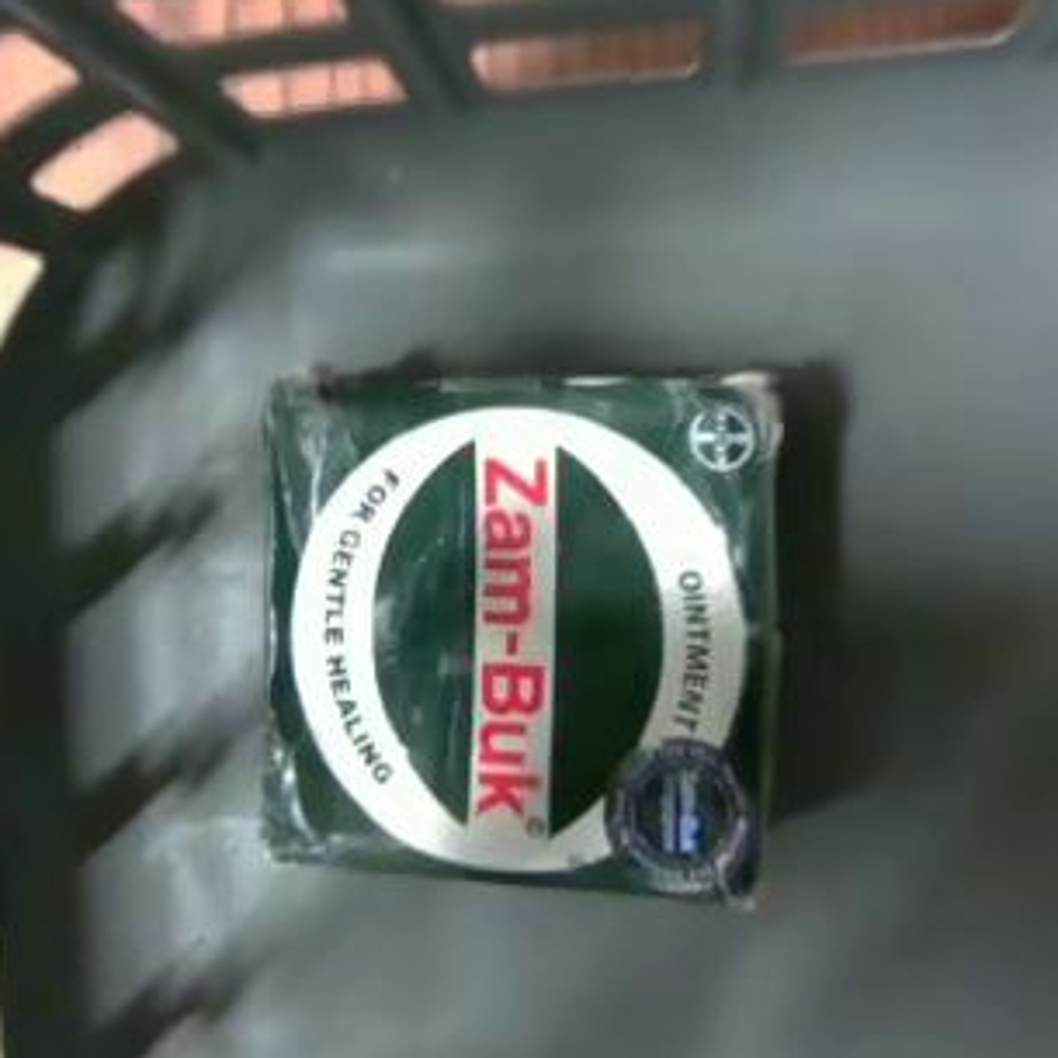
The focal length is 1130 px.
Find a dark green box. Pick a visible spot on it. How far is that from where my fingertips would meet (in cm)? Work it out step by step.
Where the fingertips would meet: at (517, 836), depth ≈ 9.5 cm
Dark green box: at (525, 522), depth ≈ 13.4 cm
Forward = object depth - fingertip depth = 13.4 - 9.5 = 3.9 cm
Right of the fingertips ≈ 0.1 cm
Down from the fingertips ≈ -2.4 cm
Distance = √(forward² + right² + down²) = √(3.9² + 0.1² + (-2.4)²) = 4.6 cm
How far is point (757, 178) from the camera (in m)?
0.150
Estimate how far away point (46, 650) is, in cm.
16.3
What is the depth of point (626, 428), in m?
0.133
